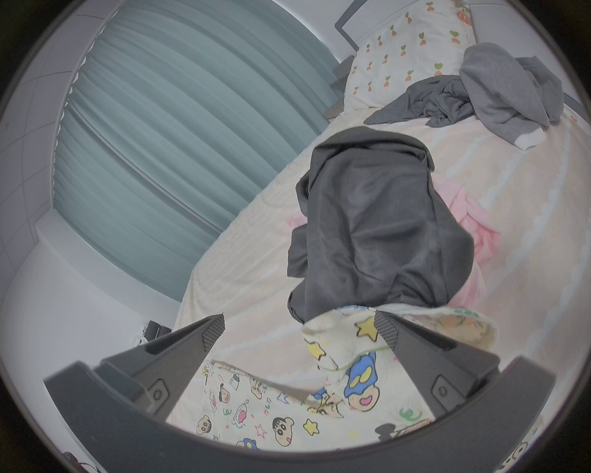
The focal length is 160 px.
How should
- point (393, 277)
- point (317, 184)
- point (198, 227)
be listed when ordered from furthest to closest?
point (198, 227)
point (317, 184)
point (393, 277)

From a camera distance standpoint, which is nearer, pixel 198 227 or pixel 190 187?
pixel 190 187

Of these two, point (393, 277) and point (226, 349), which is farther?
point (226, 349)

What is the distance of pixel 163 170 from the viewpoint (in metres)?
1.014

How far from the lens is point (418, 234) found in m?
0.095

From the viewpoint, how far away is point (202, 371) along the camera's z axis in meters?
0.321

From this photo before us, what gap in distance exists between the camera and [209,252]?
1118mm

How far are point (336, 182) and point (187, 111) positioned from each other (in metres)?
1.338

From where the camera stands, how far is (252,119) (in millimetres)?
943

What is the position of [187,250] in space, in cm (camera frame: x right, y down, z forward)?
(-114.5, 14.5, 150.1)

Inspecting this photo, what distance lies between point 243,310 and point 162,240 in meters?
1.647

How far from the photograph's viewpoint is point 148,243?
1.379 m

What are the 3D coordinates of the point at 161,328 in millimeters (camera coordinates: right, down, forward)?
(-1862, 1279, 1600)

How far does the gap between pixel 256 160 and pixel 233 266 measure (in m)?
0.887

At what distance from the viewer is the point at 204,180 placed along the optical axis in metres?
1.143

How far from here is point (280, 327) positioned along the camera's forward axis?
255mm

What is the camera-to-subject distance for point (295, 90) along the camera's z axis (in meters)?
0.902

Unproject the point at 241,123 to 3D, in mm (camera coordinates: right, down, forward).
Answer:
(-378, -805, 948)

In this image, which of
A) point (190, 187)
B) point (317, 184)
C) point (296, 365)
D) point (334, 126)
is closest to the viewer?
point (317, 184)

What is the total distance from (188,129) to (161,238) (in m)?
1.129

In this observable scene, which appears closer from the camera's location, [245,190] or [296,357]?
[296,357]

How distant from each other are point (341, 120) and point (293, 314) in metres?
0.825

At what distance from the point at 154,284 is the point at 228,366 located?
2.406m
